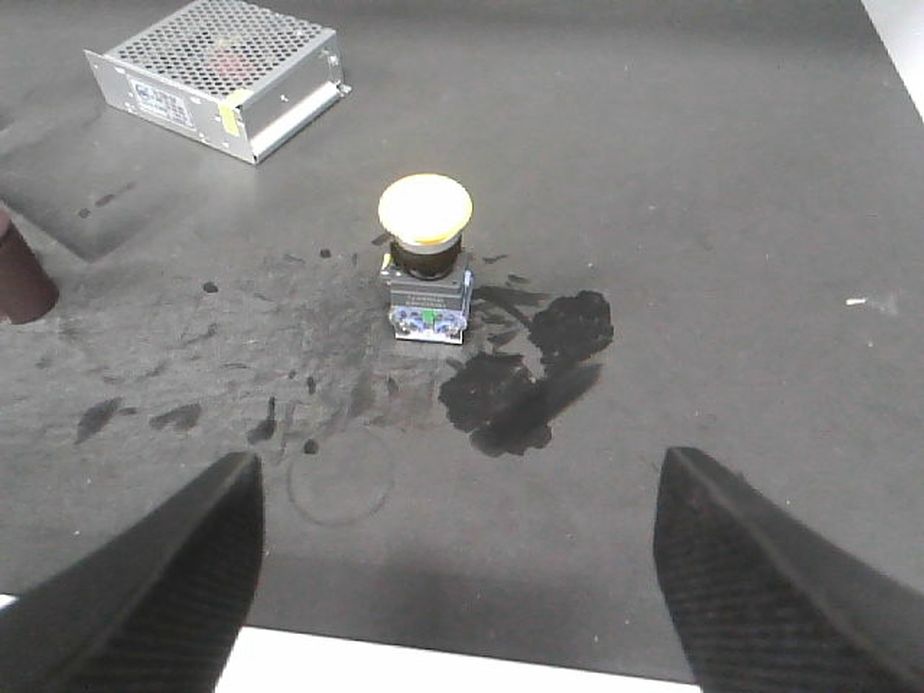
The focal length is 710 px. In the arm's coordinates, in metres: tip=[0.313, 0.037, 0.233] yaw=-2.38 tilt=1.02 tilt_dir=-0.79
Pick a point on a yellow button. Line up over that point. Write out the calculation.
Yellow button: at (425, 208)
Going straight down, the gripper lands at: (461, 678)
Error right in the image ~ -0.015 m
Error up in the image ~ 0.168 m
Image right, in the arm's axes = (cos(yaw), sin(yaw)) = (cos(-2.38), sin(-2.38)) = (-0.724, -0.690)
Image up, in the arm's axes = (-sin(yaw), cos(yaw)) = (0.690, -0.724)
Move = error right * image right + error up * image up = -0.015 * (-0.724, -0.690) + 0.168 * (0.690, -0.724) = (0.127, -0.111) m
New position = tip + move = (0.313, 0.037) + (0.127, -0.111) = (0.440, -0.074) m
Length of the move = sqrt(0.127**2 + (-0.111)**2) = 0.169 m
Lined up before moving (within 0.02 m)? 0.169 >= 0.02, so no
